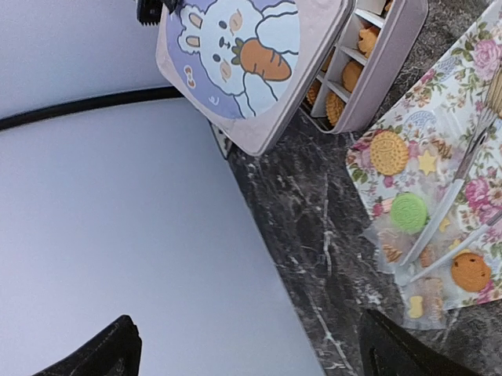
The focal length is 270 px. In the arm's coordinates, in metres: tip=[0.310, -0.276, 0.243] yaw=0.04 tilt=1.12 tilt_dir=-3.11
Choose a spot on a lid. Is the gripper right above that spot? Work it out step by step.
Lid: pixel (245, 59)
Going straight down, the gripper lands at: (474, 200)
Offset right in the picture: about -0.145 m
Offset up in the picture: about 0.103 m
Picture right, in the arm's axes = (cos(yaw), sin(yaw)) = (cos(0.04), sin(0.04)) = (0.999, 0.040)
Picture up, in the arm's axes = (-sin(yaw), cos(yaw)) = (-0.040, 0.999)
Move = offset right * picture right + offset up * picture up = -0.145 * (0.999, 0.040) + 0.103 * (-0.040, 0.999) = (-0.149, 0.097) m
Target = tip + move = (0.310, -0.276) + (-0.149, 0.097) = (0.161, -0.179) m
Length of the move = sqrt((-0.149)^2 + 0.097^2) = 0.178 m
Lined up (within 0.02 m)? 0.178 >= 0.02, so no
